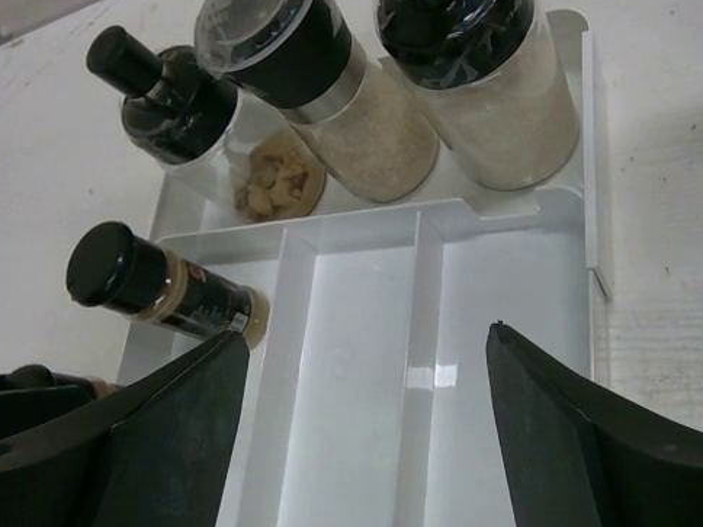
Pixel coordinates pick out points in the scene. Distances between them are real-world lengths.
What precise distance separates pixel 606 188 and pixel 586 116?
0.035 metres

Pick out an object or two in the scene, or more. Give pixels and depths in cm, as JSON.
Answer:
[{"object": "grey-lidded jar", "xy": [302, 58], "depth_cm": 23.0}, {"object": "black-capped shaker", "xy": [180, 109], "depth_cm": 27.4}]

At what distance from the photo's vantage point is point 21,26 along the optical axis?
0.719m

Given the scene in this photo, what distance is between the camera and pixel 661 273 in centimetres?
24.2

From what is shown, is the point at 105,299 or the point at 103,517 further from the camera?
the point at 105,299

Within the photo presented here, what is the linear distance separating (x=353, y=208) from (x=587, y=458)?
272mm

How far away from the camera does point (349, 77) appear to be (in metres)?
0.255

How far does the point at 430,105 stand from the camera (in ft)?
0.785

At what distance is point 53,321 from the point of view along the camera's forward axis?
455 millimetres

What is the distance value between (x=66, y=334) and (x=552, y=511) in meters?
0.428

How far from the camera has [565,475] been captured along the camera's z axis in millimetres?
85

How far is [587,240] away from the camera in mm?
220

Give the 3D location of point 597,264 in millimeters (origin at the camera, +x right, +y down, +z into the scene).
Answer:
(95, 1, 216)

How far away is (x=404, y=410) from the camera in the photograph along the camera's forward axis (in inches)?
10.10

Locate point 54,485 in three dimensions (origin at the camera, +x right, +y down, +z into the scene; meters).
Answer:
(-0.034, 0.026, 0.067)

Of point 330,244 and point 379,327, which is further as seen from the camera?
point 330,244

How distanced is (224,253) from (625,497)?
319mm

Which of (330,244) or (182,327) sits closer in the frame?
(182,327)
